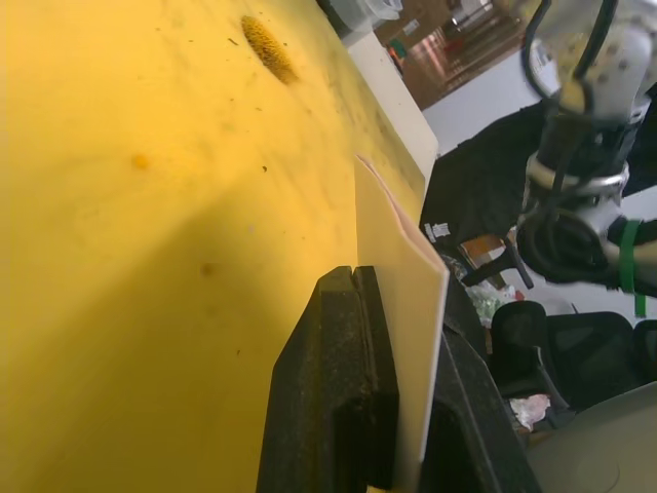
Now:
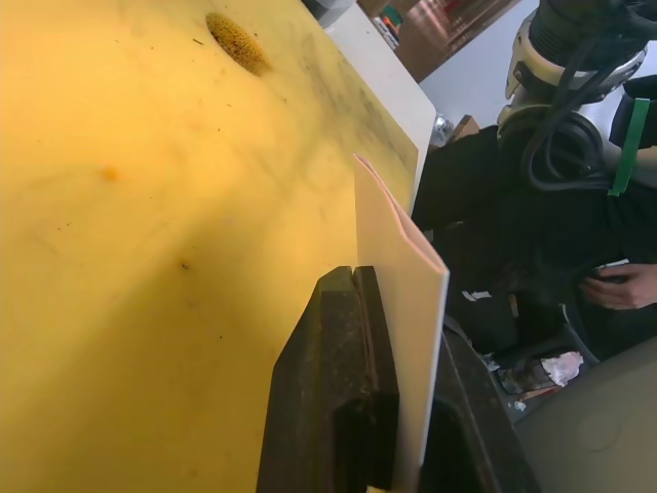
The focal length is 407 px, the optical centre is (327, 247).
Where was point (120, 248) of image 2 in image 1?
[145, 241]
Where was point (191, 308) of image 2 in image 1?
[211, 315]
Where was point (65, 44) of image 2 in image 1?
[106, 22]
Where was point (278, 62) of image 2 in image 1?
[305, 73]
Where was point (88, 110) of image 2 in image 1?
[124, 92]
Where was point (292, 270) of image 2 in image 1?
[308, 285]
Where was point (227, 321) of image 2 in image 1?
[245, 333]
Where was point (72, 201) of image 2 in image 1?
[100, 186]
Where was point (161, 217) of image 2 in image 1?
[188, 214]
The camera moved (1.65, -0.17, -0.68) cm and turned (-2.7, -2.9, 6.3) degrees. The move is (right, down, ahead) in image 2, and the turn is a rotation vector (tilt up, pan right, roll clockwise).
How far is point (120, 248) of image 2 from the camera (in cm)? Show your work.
Match in image 1: (145, 241)
Lens distortion: small
With the camera's turn undone = (145, 241) rotated by (2.7, 2.9, -6.3) degrees = (168, 241)
Parallax in x = 168 - 120 = 48 px
Pixels from centre = 168 - 327 = -159 px
Depth = (focal length * move right - pixels from centre * move ahead) / parallax = (407 * 1.65 - (-159) * (-0.68)) / 48 = (671.55 - 108.12) / 48 = 563.43 / 48 = 11.7 cm
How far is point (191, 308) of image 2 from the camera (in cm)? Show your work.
Match in image 1: (211, 315)
Lens distortion: small
With the camera's turn undone = (211, 315) rotated by (2.7, 2.9, -6.3) degrees = (241, 306)
Parallax in x = 241 - 191 = 50 px
Pixels from centre = 241 - 327 = -86 px
Depth = (focal length * move right - pixels from centre * move ahead) / parallax = (407 * 1.65 - (-86) * (-0.68)) / 50 = (671.55 - 58.48) / 50 = 613.07 / 50 = 12.3 cm
